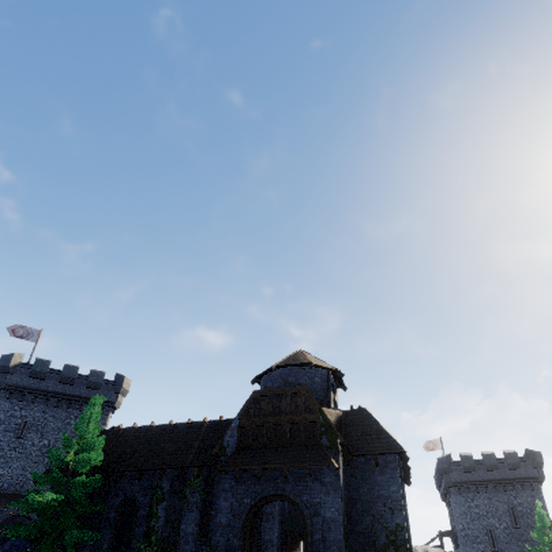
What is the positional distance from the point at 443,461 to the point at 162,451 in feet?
122

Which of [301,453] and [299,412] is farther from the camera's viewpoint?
[299,412]

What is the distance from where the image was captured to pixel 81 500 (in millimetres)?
25000

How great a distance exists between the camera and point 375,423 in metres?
25.8

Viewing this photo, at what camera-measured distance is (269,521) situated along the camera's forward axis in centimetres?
2852

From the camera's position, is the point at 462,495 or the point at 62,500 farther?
the point at 462,495

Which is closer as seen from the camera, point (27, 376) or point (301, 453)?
point (301, 453)

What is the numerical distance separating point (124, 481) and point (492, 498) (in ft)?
137

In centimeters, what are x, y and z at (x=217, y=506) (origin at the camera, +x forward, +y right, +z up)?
(2202, -270, -1139)

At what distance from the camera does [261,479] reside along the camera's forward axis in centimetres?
2222

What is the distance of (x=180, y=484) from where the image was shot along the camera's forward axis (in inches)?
1032

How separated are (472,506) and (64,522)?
43.2 meters

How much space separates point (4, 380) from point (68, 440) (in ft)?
70.2

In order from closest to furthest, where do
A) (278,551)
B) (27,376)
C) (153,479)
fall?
(153,479), (278,551), (27,376)

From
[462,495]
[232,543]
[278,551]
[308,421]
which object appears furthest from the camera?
[462,495]

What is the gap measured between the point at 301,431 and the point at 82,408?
3053 cm

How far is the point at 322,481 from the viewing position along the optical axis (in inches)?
838

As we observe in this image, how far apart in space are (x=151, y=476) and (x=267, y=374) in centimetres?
897

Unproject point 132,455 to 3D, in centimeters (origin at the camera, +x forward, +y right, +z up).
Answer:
(2811, -856, -1121)

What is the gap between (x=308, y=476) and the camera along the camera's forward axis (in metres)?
21.7

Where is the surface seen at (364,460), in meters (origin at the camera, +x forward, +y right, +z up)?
(24.13, 5.07, -10.38)

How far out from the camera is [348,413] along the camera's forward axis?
27.1 m

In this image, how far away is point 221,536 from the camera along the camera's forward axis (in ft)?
69.6
